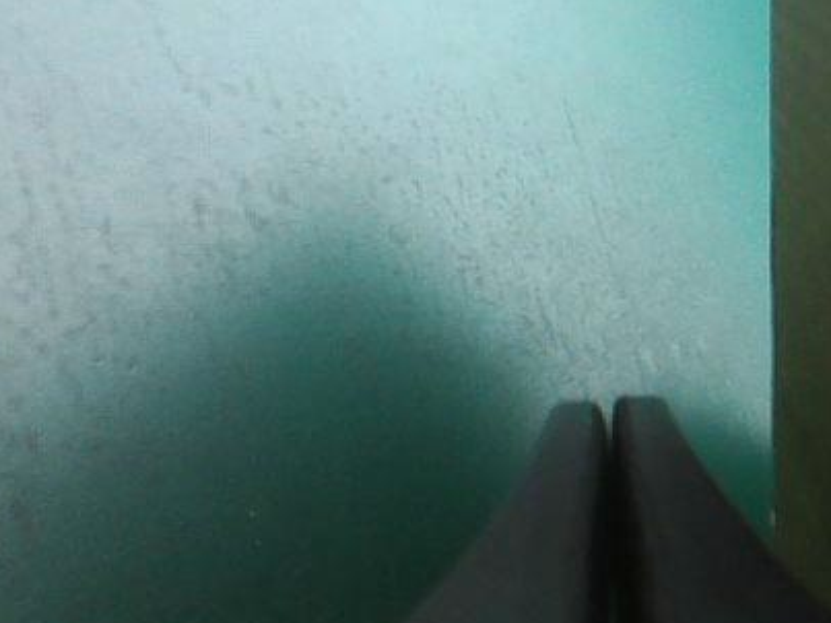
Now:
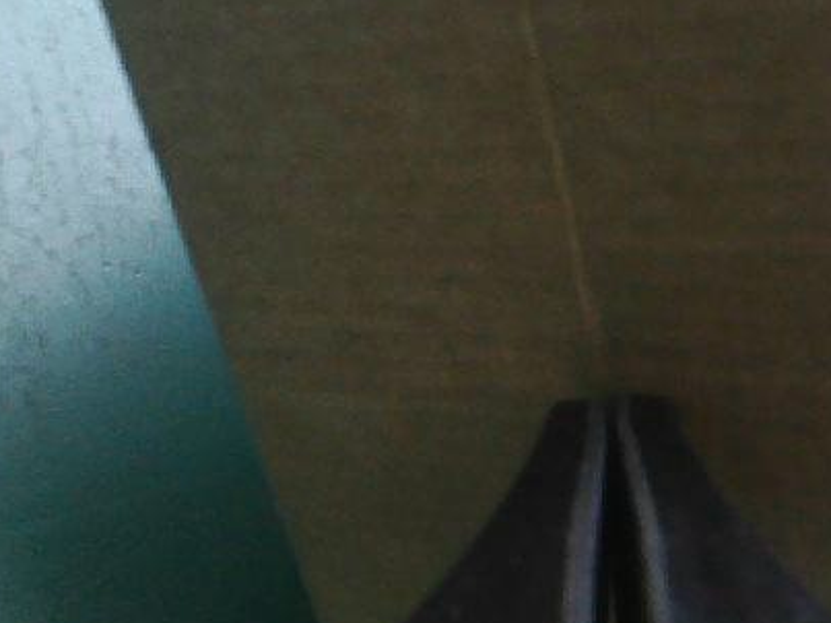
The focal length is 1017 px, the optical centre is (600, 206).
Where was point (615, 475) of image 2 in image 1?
on the gripper
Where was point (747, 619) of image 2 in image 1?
on the gripper
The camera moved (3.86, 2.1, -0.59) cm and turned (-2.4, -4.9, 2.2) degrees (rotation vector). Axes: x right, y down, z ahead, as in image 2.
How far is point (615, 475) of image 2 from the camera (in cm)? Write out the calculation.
Match in image 1: it moves with the camera, so can't triangulate
Estimated depth ≈ 10.0 cm
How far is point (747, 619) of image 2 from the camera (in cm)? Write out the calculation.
Match in image 1: it moves with the camera, so can't triangulate
Estimated depth ≈ 7.3 cm
